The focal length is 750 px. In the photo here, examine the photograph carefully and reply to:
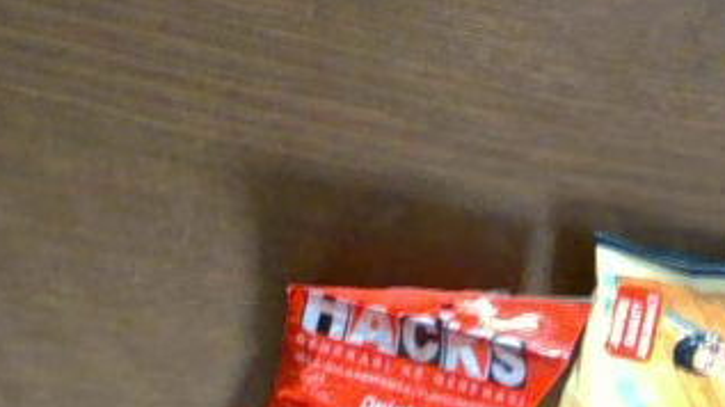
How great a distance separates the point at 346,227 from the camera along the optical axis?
0.982 ft

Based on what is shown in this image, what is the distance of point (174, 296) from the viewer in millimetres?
288

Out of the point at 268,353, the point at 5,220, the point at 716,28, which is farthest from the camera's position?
the point at 716,28

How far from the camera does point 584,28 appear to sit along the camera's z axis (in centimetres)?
31.0

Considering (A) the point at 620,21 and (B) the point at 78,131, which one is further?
(A) the point at 620,21

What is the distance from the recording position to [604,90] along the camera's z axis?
0.314 m

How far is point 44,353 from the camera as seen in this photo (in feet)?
0.920

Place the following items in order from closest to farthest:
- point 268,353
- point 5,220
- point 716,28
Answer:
point 5,220 < point 268,353 < point 716,28

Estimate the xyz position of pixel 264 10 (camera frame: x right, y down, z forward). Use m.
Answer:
(-0.038, -0.074, 0.285)

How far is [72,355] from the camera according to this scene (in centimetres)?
28.3

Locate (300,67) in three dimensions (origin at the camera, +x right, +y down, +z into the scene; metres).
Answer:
(-0.025, -0.052, 0.290)

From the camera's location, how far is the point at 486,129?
0.306 m

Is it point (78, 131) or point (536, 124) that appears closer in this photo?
point (78, 131)

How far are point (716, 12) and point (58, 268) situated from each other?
0.284m

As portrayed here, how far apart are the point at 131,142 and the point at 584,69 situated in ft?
0.598

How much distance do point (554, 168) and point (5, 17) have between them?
0.729ft

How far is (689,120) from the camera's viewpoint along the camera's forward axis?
32.2 centimetres

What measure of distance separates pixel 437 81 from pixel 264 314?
0.379 ft

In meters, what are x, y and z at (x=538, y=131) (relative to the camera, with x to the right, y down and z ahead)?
(0.070, -0.029, 0.311)

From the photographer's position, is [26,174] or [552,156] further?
[552,156]

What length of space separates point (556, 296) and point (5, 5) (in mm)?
246

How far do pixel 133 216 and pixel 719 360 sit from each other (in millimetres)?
232

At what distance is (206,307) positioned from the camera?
29.1 centimetres
